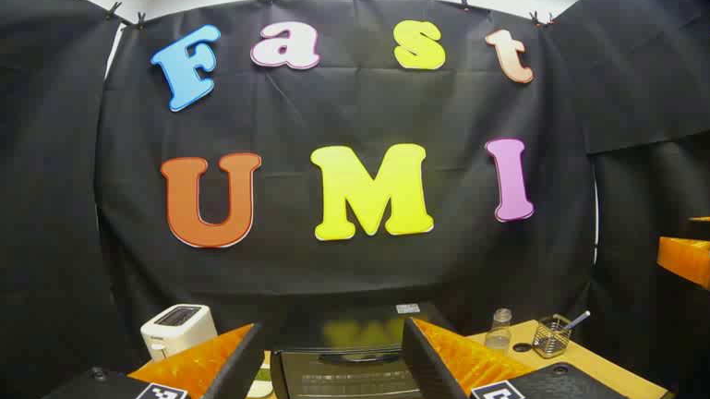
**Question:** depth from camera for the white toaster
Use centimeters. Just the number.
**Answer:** 47.1

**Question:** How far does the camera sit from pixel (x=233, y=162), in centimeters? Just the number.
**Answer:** 75.3

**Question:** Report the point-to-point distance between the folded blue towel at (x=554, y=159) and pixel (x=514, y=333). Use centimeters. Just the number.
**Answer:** Not in this picture

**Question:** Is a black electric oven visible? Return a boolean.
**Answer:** True

